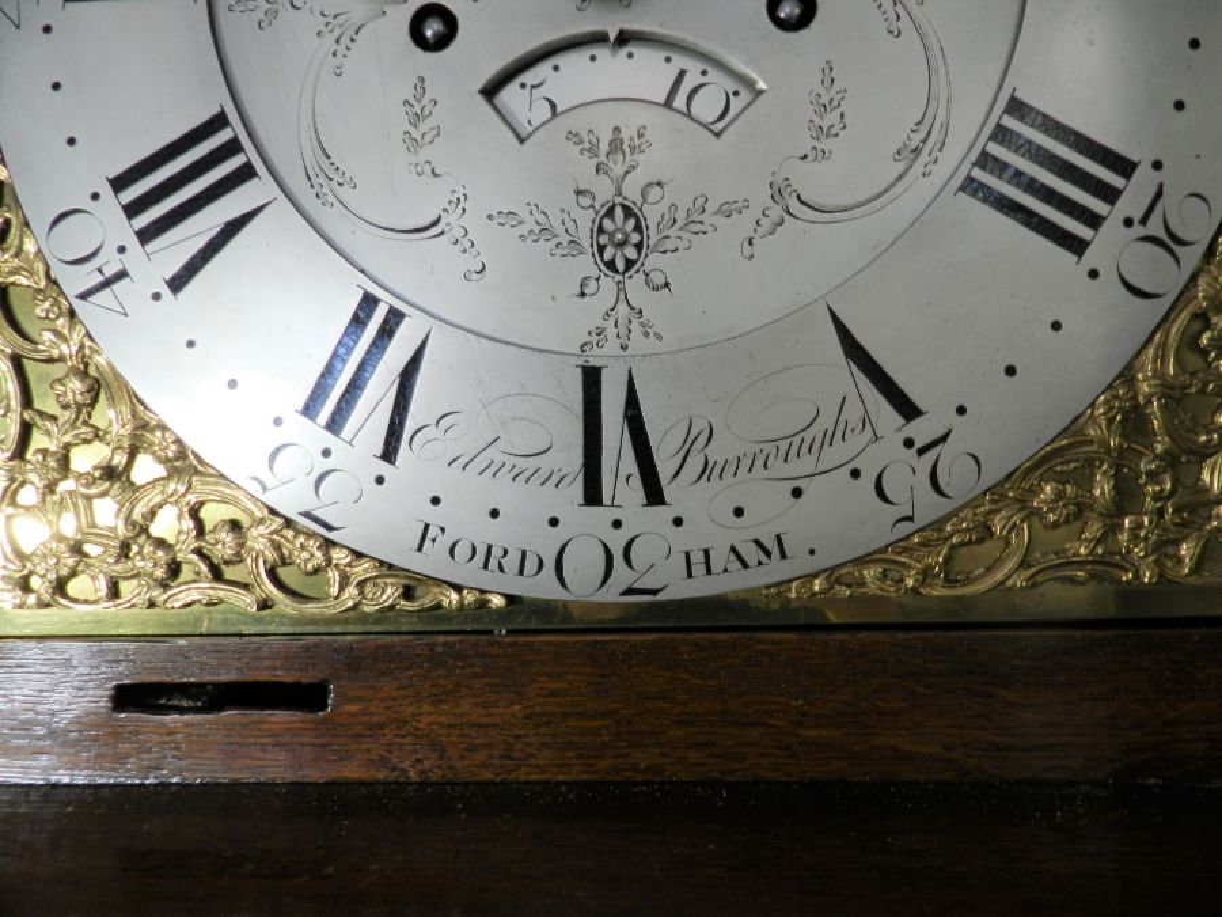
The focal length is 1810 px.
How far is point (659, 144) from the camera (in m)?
0.378
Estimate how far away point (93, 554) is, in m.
0.391
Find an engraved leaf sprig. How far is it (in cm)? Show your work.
Position in the image: (618, 234)
Edge pixels: (613, 128), (626, 348)
Apparent size = sqrt((626 - 613)^2 + (348 - 128)^2) = 220 px
Real size: about 4.6 cm
Depth = focal length * real size / apparent size = 1810 * 4.6 / 220 = 37.8 cm
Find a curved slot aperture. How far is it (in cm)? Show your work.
Position in the image: (623, 80)
Edge pixels: (485, 86), (759, 80)
Apparent size = sqrt((759 - 485)^2 + (86 - 80)^2) = 274 px
Real size: about 5.7 cm
Depth = focal length * real size / apparent size = 1810 * 5.7 / 274 = 37.7 cm
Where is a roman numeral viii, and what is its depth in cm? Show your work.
Position in the image: (190, 196)
Edge pixels: (166, 283), (228, 117)
Apparent size = sqrt((228 - 166)^2 + (283 - 117)^2) = 177 px
Real size: about 3.7 cm
Depth = focal length * real size / apparent size = 1810 * 3.7 / 177 = 37.8 cm
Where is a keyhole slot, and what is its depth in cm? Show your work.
Position in the image: (221, 697)
Edge pixels: (110, 697), (330, 697)
Apparent size = 330 - 110 = 220 px
Real size: about 4.7 cm
Depth = focal length * real size / apparent size = 1810 * 4.7 / 220 = 38.7 cm
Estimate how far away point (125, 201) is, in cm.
38.3
